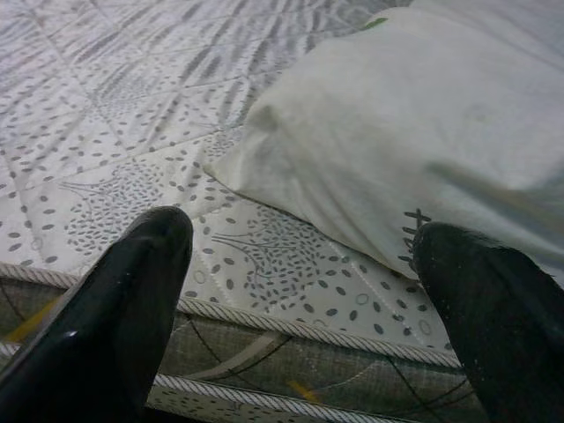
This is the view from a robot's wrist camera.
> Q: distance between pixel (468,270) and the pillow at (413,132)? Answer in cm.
It comes to 17.0 cm.
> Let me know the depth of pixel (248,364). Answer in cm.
Its depth is about 26.2 cm.
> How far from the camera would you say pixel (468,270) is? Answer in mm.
Close to 77 mm.
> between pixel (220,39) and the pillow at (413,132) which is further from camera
Pixel (220,39), it's more distant.
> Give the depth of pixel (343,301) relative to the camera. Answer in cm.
Looks like 27.5 cm.
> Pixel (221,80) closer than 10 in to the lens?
no
